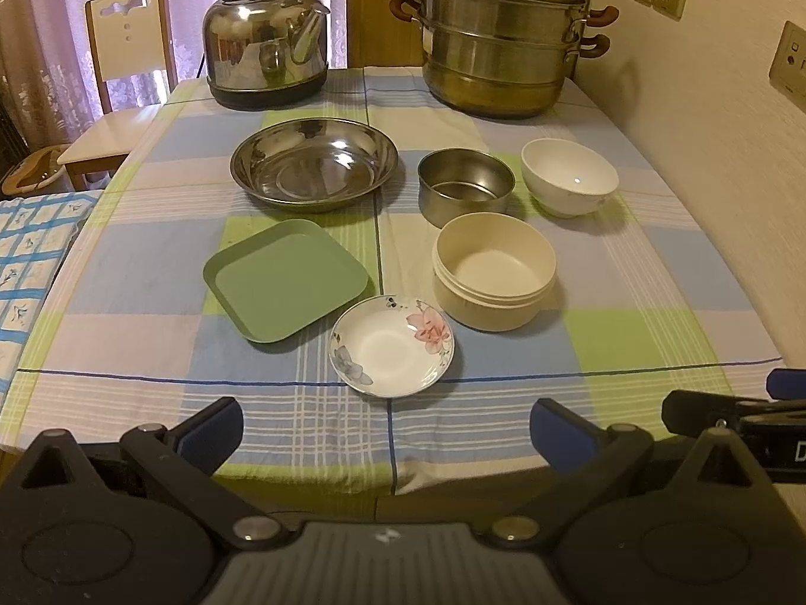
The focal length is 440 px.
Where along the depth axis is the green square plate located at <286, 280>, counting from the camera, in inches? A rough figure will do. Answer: Roughly 17 in.
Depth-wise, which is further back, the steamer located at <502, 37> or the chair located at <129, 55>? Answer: The chair is further.
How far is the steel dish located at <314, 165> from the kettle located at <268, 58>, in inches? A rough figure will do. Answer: It comes to 9 in.
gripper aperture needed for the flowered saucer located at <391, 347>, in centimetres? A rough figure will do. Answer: Somewhere near 10 cm.
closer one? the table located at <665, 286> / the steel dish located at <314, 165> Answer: The table is nearer.
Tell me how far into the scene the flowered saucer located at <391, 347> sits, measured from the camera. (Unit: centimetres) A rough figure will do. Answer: Depth: 38 cm.
